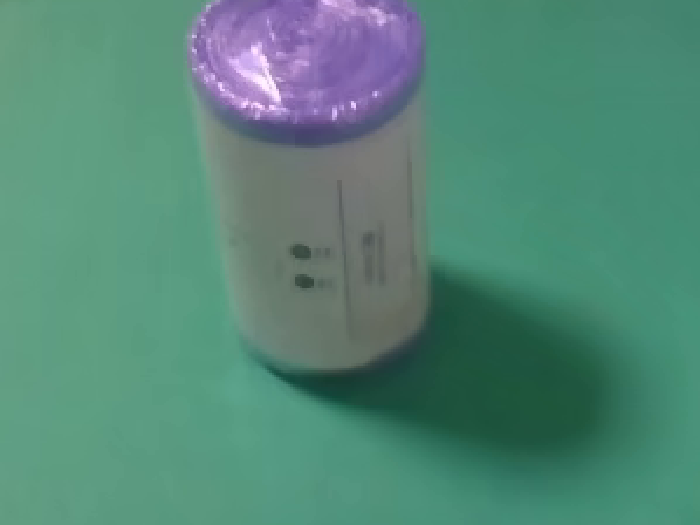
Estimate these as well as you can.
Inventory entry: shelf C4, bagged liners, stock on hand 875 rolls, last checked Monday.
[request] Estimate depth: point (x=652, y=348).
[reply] 45.6 centimetres
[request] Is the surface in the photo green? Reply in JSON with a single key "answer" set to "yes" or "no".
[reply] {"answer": "yes"}
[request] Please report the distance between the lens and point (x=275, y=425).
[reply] 44.2 centimetres
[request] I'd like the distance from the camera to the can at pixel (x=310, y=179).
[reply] 37.5 centimetres
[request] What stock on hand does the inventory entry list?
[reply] 875 rolls
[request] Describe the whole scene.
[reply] A cylindrical roll stands upright on a plain green surface, with a shiny purple top and a pale wrapper around its side. The wrapper has some blurry dark printing, and a soft shadow falls to the right. Nothing else is in view.
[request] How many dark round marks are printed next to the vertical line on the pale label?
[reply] Two dark marks
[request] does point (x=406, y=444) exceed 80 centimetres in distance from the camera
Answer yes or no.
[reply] No
